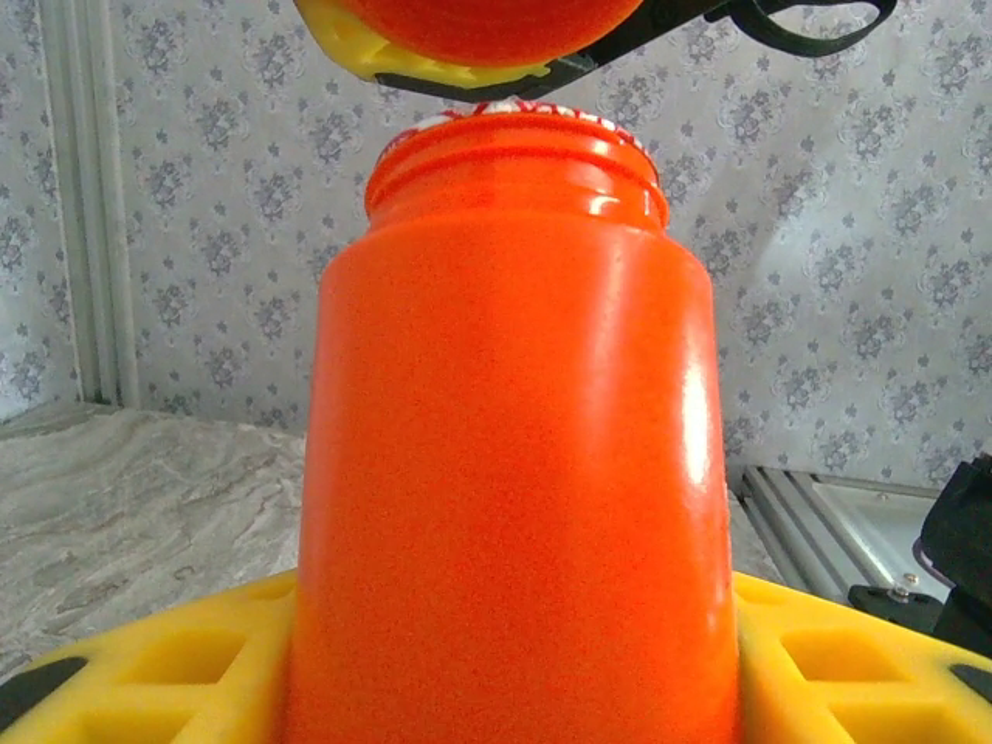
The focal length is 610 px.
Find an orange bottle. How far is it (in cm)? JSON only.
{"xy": [515, 543], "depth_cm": 5.6}
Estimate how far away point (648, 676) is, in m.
0.056
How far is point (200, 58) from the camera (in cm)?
59.0
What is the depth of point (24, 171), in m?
0.564
